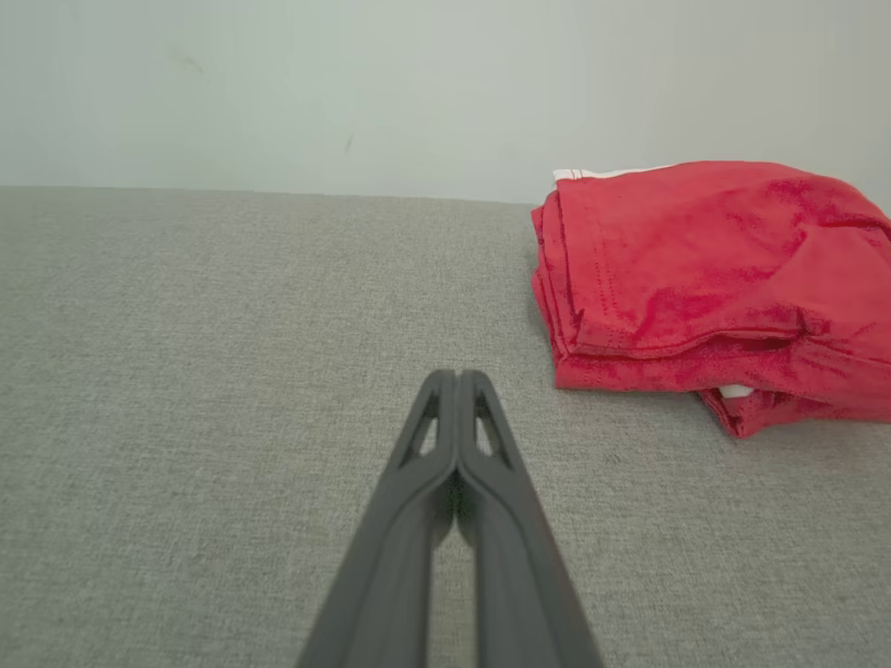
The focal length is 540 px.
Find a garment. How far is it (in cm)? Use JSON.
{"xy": [726, 288], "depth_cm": 21.6}
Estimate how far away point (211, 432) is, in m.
0.21
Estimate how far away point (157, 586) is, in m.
0.16
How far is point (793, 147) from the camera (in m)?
0.61
